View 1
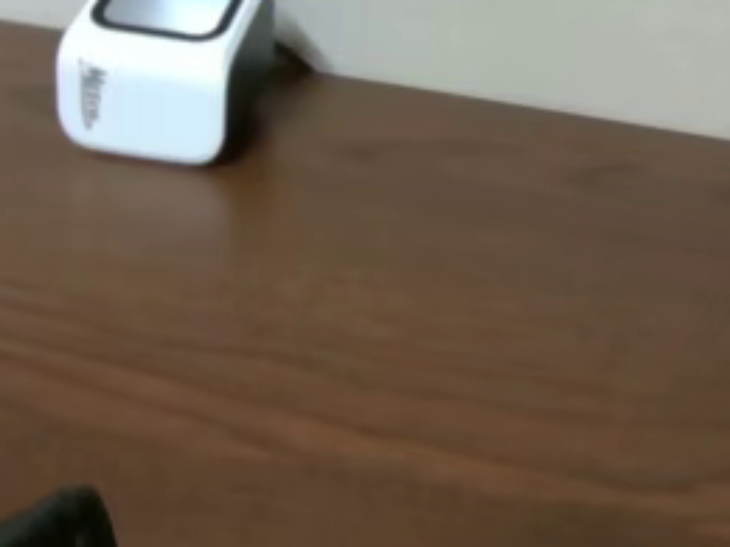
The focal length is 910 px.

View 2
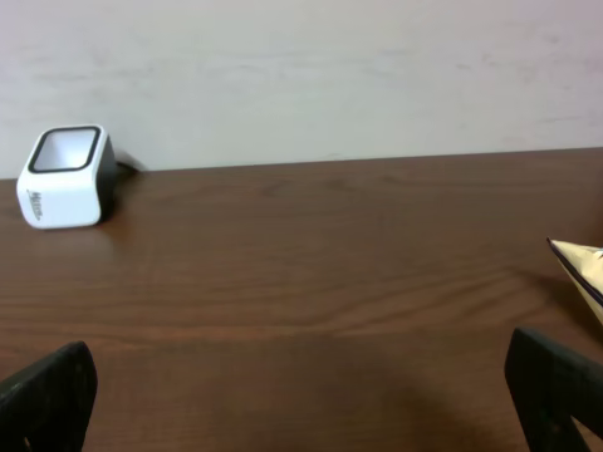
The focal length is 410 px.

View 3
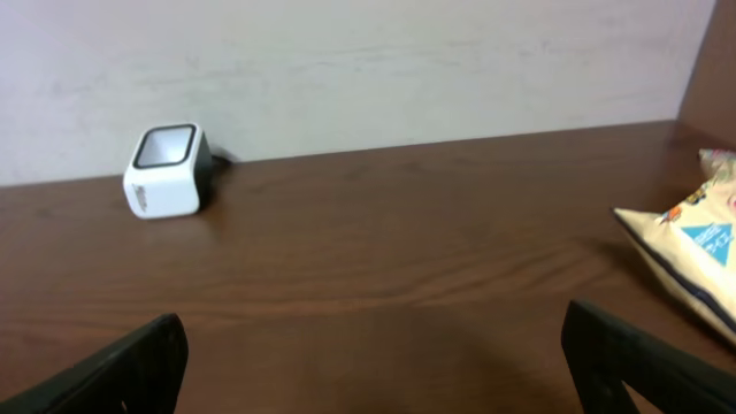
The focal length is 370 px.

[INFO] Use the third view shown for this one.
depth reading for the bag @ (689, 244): 26 cm
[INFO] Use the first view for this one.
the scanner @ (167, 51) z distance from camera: 48 cm
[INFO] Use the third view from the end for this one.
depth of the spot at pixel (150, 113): 49 cm
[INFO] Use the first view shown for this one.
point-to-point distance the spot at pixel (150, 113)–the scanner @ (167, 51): 3 cm
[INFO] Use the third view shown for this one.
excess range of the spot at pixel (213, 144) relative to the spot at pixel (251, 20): 8 cm
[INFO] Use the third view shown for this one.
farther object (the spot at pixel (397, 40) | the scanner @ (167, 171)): the spot at pixel (397, 40)
